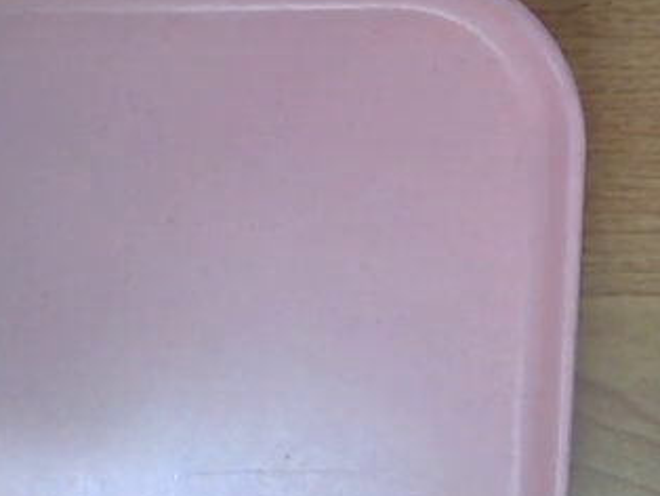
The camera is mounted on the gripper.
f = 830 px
Taking the spot at (x=410, y=89) as the reference, the spot at (x=289, y=438) is farther away by 2.5 centimetres.
Taking the spot at (x=545, y=108) as the reference, the spot at (x=354, y=389) is farther away by 2.5 centimetres.
The picture puts the spot at (x=219, y=194) at a depth of 17.0 centimetres.
The camera sees the spot at (x=156, y=80) at a depth of 16.5 centimetres.
